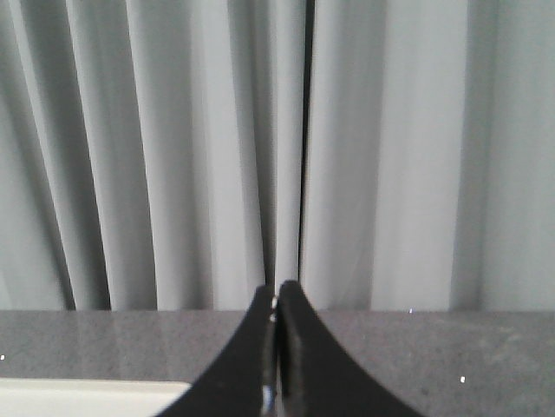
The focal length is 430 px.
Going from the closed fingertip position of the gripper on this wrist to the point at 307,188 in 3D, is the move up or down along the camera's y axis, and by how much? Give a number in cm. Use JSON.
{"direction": "up", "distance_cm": 4.7}

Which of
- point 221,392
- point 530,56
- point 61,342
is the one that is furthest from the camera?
point 61,342

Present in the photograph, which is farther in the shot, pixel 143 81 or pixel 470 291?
pixel 470 291

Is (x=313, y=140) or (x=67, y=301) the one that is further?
(x=67, y=301)

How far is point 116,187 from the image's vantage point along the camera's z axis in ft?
2.32

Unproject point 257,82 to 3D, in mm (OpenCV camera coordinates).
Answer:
(-25, -174, 645)

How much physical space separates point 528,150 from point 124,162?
2.034 feet

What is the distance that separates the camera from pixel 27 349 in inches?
24.41

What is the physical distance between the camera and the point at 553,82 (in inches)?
23.26

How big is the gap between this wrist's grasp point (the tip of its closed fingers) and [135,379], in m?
0.50

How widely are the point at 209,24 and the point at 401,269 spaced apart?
47.3 centimetres

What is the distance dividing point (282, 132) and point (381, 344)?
328mm

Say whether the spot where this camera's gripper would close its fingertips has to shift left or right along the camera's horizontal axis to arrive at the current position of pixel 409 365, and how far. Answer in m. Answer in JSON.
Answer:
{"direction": "right", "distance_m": 0.165}

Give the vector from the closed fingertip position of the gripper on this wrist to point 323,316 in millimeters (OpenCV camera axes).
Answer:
(72, 152, 551)

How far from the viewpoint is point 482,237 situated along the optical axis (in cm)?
67.0

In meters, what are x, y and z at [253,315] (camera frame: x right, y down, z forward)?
(-0.005, 0.025, 0.093)

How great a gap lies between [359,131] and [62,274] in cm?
56.2

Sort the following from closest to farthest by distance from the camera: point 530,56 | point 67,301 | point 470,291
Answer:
point 530,56 < point 470,291 < point 67,301

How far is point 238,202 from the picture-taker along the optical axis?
661mm

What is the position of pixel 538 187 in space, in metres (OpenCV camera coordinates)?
(0.384, -0.017, 0.629)

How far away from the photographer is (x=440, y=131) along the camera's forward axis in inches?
24.15

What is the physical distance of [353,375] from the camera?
0.07m

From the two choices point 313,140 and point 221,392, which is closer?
point 221,392

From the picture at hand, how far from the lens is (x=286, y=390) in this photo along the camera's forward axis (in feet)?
0.31

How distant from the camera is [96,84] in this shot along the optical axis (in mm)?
661

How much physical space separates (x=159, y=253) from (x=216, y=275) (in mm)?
101
